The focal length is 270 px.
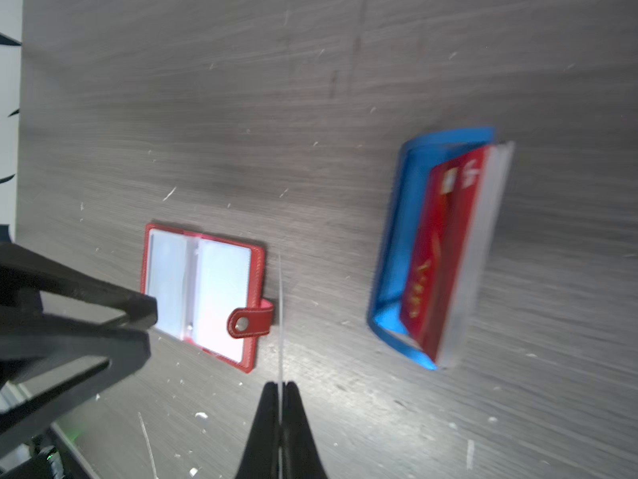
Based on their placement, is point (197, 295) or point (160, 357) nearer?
point (197, 295)

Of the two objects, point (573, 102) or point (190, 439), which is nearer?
point (573, 102)

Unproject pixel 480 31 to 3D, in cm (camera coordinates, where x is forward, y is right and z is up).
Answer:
(16.6, 9.2, 11.2)

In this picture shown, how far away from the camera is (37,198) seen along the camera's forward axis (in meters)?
0.43

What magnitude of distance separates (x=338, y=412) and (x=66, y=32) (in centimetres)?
60.6

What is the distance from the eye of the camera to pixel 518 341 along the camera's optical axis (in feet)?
0.53

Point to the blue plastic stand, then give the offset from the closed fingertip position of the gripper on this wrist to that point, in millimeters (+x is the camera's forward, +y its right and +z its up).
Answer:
(396, 248), offset (78, 56, 46)

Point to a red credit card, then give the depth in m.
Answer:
(440, 248), 0.129 m

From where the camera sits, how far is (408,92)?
18.1 cm

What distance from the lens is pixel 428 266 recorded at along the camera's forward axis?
0.14 metres

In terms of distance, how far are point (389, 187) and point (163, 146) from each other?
24.7 cm

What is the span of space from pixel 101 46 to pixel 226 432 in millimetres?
469

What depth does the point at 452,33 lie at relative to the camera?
0.562ft

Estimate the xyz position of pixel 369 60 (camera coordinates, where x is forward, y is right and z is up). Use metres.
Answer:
(0.191, 0.034, 0.115)

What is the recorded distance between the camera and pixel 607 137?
5.76 inches

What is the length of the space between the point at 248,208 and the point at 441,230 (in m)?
0.16

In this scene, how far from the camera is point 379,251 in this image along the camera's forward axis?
190 mm

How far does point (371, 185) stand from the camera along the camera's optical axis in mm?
191

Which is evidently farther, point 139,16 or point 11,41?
point 11,41
